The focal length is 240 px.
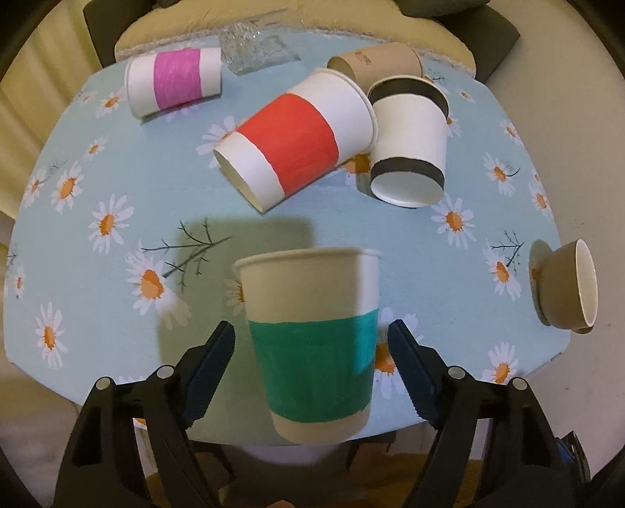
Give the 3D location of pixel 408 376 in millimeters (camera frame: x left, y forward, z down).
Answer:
(-39, 87, 48)

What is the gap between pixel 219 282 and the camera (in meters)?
0.151

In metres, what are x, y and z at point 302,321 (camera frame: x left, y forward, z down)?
(0.005, 0.088, 0.022)

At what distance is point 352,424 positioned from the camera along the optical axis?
9.4cm

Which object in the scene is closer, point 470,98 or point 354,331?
point 354,331

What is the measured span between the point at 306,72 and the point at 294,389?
29.9 cm

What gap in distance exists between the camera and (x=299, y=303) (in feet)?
0.287

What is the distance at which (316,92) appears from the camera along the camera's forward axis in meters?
0.119

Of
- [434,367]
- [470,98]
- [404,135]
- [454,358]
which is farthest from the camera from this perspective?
[470,98]

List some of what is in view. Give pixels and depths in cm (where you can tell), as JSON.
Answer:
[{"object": "teal-banded cup", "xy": [312, 340], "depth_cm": 8.8}, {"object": "red-banded cup", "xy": [296, 139], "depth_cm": 12.1}, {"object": "black-banded cup", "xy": [410, 136], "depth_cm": 13.6}, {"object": "pink-banded cup", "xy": [174, 79], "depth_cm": 13.9}, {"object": "desk", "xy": [97, 281]}]

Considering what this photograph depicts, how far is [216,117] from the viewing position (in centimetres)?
18.3

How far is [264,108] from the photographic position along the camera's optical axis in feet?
0.409

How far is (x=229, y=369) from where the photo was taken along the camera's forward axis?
0.453 feet

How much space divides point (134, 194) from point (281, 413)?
0.195 meters

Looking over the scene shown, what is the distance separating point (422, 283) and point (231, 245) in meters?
0.142

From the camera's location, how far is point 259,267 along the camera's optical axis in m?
0.091

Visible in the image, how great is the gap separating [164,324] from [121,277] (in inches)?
2.10

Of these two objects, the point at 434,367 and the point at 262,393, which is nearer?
the point at 434,367
